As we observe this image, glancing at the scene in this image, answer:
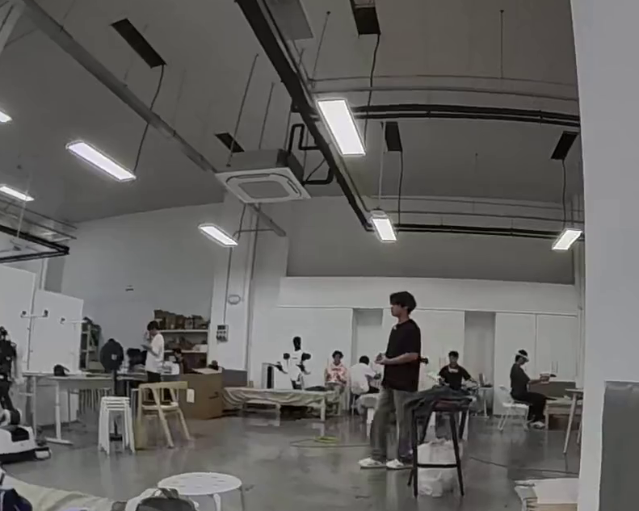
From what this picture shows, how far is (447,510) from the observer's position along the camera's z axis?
8.177ft

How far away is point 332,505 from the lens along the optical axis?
8.861 feet

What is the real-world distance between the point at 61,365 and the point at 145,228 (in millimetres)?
5059

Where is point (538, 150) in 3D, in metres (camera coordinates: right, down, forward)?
(3.892, -2.146, 7.906)

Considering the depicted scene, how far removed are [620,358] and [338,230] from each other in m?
8.022

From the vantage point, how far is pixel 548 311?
7.238 metres

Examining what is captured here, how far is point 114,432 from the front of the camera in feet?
14.387

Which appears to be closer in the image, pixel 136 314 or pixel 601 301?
pixel 601 301

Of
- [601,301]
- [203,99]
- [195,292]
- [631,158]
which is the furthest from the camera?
[195,292]

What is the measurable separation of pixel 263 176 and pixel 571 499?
513.7 centimetres

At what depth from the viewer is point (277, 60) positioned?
14.061 feet

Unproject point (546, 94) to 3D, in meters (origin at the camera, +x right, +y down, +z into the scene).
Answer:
(2.972, -2.463, 5.838)

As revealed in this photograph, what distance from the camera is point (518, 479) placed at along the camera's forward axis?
325.5cm

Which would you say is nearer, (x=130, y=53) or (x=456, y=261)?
(x=130, y=53)

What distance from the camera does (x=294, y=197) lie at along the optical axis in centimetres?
659.0

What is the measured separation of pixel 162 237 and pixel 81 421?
459.1 centimetres

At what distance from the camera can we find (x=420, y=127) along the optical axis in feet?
26.216

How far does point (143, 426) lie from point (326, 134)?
400.5 cm

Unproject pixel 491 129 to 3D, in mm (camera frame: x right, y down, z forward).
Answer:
(2861, -2350, 7699)

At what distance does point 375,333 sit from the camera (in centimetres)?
808.3

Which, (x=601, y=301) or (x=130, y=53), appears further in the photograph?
(x=130, y=53)

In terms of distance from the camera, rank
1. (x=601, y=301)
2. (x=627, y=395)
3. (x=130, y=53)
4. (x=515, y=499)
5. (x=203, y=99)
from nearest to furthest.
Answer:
(x=627, y=395)
(x=601, y=301)
(x=515, y=499)
(x=130, y=53)
(x=203, y=99)

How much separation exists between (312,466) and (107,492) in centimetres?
195.8
